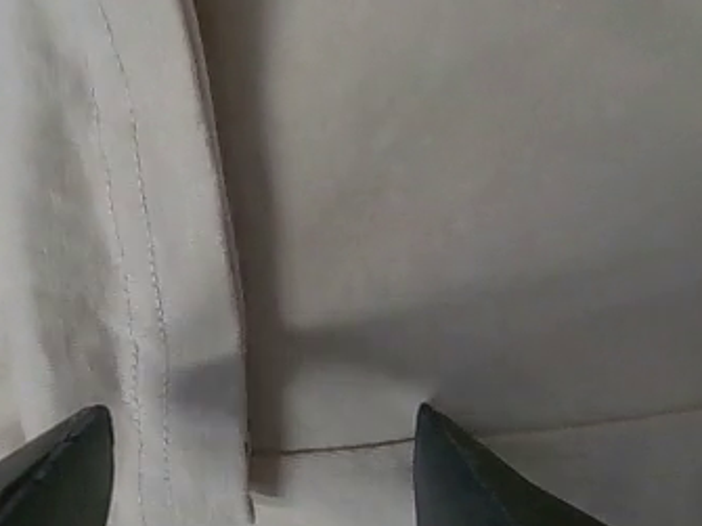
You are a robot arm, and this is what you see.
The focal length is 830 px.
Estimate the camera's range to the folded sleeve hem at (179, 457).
6.7 in
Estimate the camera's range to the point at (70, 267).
6.7 in
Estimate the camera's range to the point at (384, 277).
5.8 in
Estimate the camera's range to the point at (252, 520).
6.9 in
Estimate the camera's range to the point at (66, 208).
6.5 in
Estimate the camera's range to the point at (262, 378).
6.5 in
